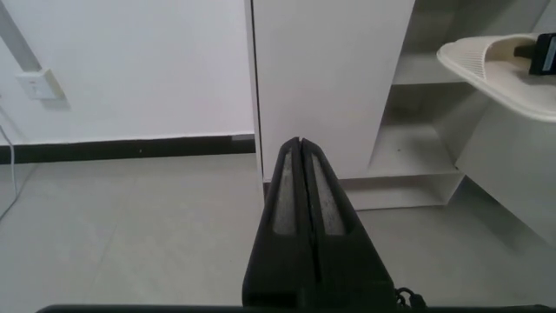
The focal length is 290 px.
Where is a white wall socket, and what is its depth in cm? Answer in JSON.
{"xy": [39, 83], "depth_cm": 58.2}
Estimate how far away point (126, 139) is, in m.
0.70
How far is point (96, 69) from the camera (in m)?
0.59
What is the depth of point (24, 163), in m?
0.72
